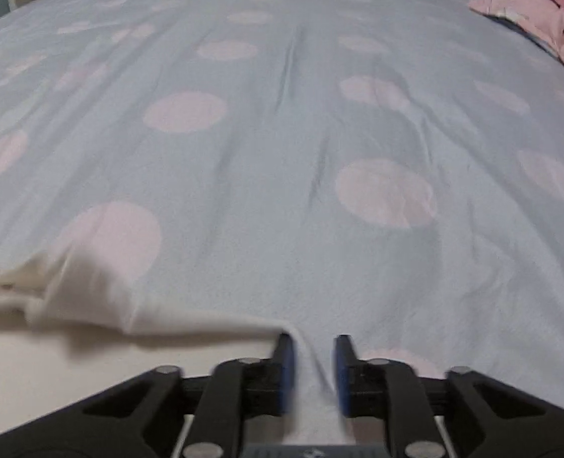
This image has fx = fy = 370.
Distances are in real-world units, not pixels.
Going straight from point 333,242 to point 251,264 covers 45 mm.
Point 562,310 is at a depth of 170 mm.
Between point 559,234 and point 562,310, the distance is 70 mm.
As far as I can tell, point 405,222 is 212 mm from the camera.
